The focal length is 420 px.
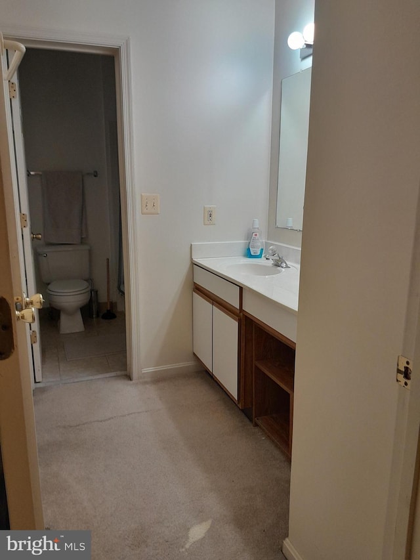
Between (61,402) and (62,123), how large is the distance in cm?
267

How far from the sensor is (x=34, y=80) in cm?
381

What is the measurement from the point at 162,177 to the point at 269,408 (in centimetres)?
149

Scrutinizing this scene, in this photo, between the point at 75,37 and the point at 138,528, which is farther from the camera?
the point at 75,37

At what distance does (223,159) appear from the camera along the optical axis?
8.89 feet

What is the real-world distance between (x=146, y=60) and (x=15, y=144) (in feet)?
2.90

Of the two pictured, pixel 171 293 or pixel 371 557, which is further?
pixel 171 293

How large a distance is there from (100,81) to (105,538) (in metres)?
3.80

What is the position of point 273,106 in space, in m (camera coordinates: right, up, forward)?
(0.41, 1.12, 2.72)

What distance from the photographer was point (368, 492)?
39.9 inches

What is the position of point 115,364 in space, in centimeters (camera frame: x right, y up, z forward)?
(-68, -61, 305)

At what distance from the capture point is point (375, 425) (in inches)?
38.6

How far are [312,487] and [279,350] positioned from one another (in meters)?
0.96

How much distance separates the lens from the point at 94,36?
2303mm

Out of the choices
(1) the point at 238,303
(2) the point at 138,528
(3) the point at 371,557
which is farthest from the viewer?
(1) the point at 238,303

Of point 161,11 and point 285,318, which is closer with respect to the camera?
point 285,318

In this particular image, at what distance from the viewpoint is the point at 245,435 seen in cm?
216

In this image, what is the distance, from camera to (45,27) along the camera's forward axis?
2.22m

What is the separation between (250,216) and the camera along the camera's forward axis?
112 inches

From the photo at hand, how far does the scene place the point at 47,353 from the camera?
3.24m

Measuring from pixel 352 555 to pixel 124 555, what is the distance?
78 centimetres

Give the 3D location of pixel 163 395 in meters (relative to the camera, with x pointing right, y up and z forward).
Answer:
(-0.28, -0.71, 2.59)

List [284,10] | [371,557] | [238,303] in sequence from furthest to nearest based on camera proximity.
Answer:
[284,10] → [238,303] → [371,557]
